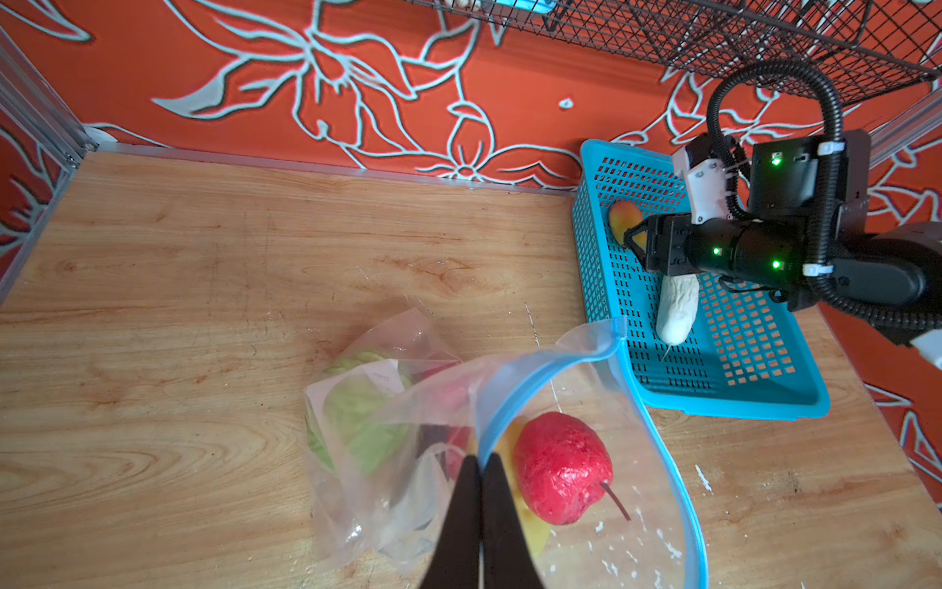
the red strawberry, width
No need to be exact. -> Around 56 mm across.
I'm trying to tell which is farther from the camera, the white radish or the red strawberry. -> Farther: the white radish
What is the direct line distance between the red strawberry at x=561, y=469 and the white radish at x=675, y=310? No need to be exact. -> Just about 355 mm.
